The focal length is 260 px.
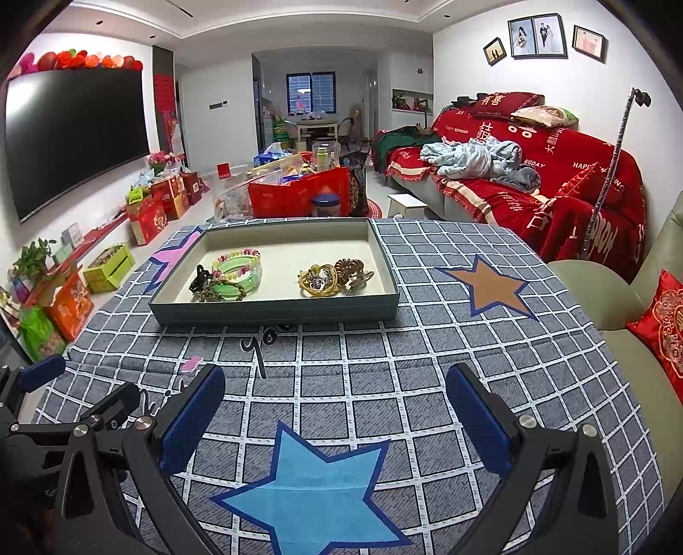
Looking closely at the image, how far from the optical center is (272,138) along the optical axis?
504.3 cm

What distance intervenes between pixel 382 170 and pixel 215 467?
2.849m

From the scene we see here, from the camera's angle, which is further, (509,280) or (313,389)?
(509,280)

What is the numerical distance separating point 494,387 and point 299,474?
0.187 metres

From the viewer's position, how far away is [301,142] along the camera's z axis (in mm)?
4708

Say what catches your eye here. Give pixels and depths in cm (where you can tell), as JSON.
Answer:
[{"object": "black hair clip", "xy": [199, 280], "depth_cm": 31.5}, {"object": "cushioned seat", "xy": [619, 342]}, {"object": "red-covered sofa", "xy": [558, 162]}, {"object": "shallow grey-green tray", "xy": [273, 314], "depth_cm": 27.0}]

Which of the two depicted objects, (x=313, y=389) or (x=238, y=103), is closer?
(x=313, y=389)

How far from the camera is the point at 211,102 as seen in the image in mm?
3378

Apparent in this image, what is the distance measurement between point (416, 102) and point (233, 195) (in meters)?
4.442

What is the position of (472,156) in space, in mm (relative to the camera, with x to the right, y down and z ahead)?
(799, -781, 1215)

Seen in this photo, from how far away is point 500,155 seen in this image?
129.9cm

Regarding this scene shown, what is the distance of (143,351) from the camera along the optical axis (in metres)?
0.242

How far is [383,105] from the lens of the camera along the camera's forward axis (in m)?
3.915

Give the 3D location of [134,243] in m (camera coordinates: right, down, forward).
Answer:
(-1.758, -0.422, 1.792)

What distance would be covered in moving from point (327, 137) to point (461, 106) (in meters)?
3.873

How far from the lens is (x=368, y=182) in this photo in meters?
2.886

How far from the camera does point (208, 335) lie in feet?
0.882

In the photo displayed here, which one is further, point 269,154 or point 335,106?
point 335,106
